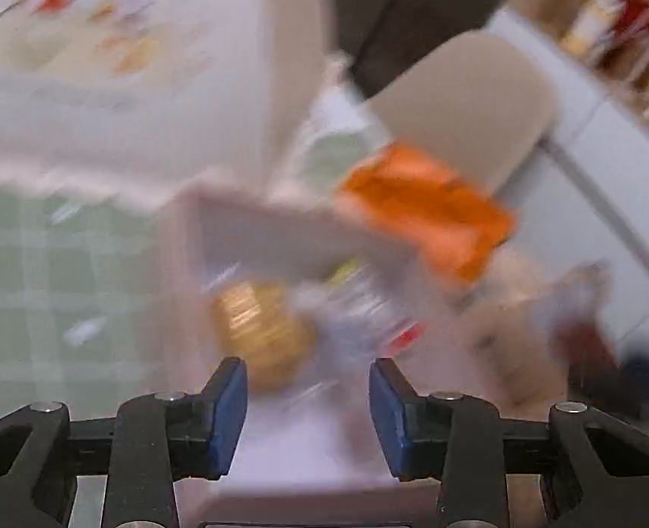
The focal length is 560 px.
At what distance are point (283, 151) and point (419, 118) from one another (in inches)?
34.06

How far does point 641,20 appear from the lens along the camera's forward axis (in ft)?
3.92

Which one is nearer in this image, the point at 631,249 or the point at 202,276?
the point at 202,276

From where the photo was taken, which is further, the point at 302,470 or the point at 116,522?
the point at 302,470

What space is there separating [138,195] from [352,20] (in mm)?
1653

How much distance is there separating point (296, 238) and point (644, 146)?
3.160 ft

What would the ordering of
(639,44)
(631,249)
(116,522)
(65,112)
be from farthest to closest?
(639,44)
(631,249)
(65,112)
(116,522)

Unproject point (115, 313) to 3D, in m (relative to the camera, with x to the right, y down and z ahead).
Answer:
(-0.127, 0.031, 0.327)

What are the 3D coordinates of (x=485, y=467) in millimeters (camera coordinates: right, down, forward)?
(24, 30, 78)

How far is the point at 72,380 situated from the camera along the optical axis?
0.28 m

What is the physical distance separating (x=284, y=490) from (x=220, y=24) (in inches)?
13.54

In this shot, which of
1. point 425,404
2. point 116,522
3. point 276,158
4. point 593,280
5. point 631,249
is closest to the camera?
point 116,522

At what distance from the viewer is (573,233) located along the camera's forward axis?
1156 mm

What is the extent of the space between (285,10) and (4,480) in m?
0.62

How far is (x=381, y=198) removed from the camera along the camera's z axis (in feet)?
1.62

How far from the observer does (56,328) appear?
29.7cm

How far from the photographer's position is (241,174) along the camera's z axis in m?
0.45

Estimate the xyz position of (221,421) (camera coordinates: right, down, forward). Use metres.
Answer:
(-0.019, 0.030, 0.102)

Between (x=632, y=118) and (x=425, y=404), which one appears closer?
(x=425, y=404)

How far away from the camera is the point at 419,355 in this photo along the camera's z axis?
0.41 meters

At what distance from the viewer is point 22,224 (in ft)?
1.09

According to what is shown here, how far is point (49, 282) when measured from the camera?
12.39 inches

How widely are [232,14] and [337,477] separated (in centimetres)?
34.7
